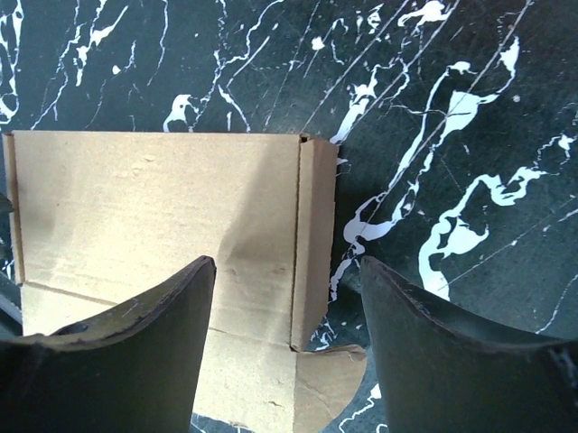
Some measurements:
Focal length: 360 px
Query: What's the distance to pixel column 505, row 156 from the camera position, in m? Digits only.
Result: 0.162
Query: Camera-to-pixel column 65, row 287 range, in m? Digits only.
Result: 0.198
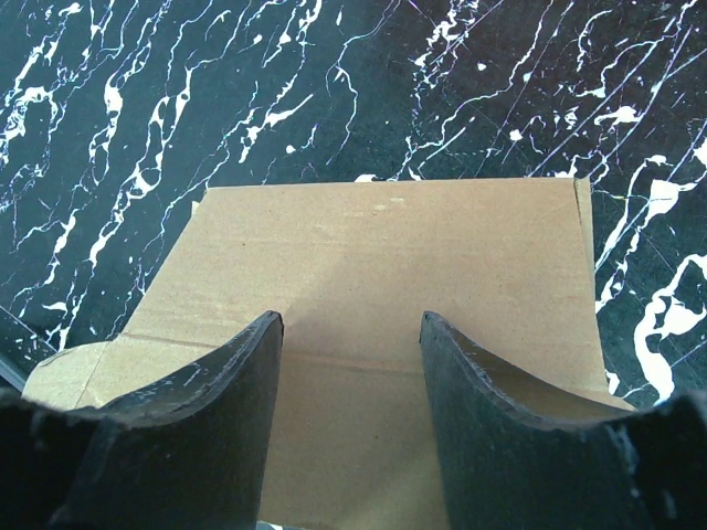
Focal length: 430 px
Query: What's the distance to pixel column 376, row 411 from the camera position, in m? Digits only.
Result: 0.139
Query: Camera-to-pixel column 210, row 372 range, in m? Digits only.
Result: 0.093
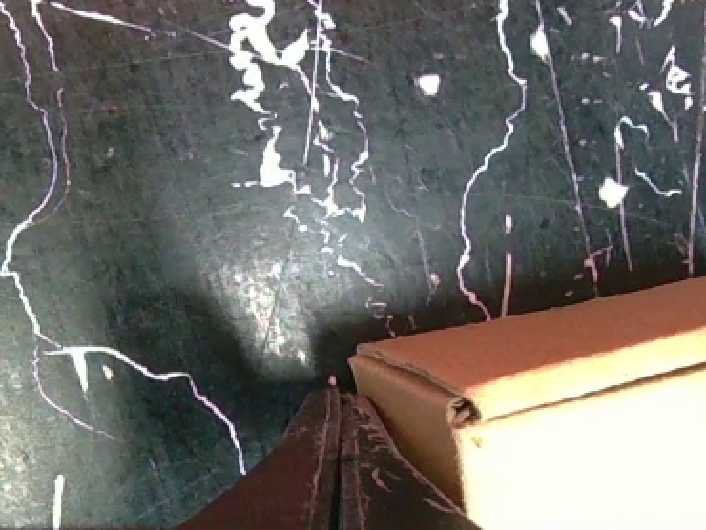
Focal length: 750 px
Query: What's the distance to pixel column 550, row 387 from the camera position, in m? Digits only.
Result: 0.107
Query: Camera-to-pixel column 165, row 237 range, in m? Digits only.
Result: 0.141
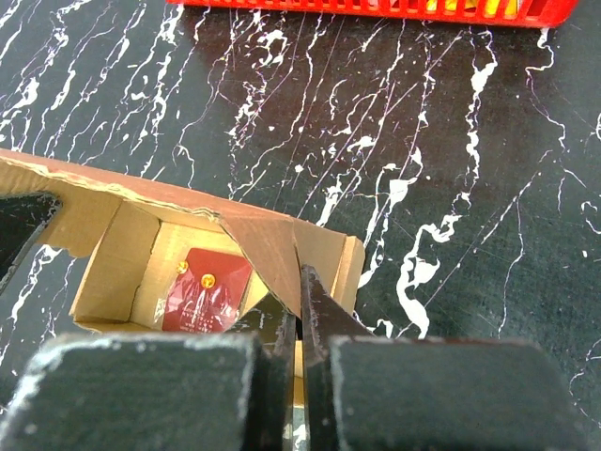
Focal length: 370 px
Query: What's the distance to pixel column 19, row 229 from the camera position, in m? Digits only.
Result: 0.198
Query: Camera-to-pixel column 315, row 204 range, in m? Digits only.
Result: 0.281
